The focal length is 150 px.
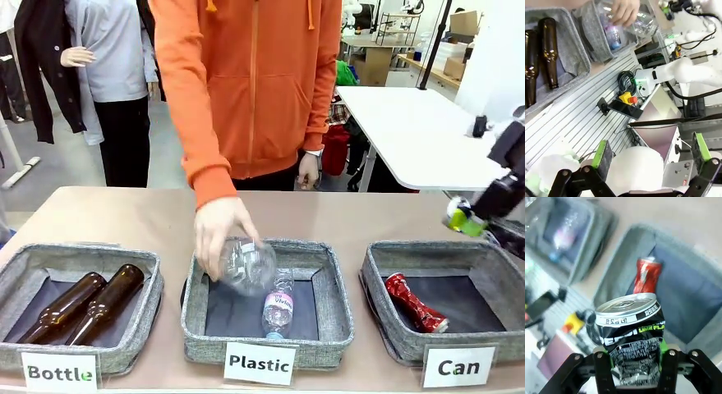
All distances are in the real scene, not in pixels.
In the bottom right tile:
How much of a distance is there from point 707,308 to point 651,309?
9.50 inches

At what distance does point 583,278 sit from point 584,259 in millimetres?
100

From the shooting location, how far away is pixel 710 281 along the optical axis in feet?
0.899

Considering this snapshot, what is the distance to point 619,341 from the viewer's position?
11.1 cm

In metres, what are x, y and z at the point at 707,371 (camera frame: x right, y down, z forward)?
(0.054, 0.050, 0.077)

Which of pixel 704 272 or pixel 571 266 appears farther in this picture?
pixel 571 266

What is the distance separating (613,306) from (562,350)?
0.707 m

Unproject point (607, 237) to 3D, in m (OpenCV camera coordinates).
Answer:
(-0.042, -0.148, 0.359)

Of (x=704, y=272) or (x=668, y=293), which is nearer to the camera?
(x=704, y=272)

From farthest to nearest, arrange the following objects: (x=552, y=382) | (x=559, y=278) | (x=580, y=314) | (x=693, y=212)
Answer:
1. (x=580, y=314)
2. (x=559, y=278)
3. (x=693, y=212)
4. (x=552, y=382)

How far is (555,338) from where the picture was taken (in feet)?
2.320

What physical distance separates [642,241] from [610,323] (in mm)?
247

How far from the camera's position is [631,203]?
31.4cm

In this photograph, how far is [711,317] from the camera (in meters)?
0.291

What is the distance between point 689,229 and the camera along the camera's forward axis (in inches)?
10.88

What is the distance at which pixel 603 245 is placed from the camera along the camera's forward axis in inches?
14.61

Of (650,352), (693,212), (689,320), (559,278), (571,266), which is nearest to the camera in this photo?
(650,352)

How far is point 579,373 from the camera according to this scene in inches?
3.78

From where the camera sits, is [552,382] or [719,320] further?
[719,320]

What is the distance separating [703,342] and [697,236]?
241 millimetres

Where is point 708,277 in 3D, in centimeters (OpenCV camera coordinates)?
(17.6, -3.9, 27.3)

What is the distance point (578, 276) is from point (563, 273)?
6.9 centimetres

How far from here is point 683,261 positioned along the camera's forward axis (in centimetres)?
29.1
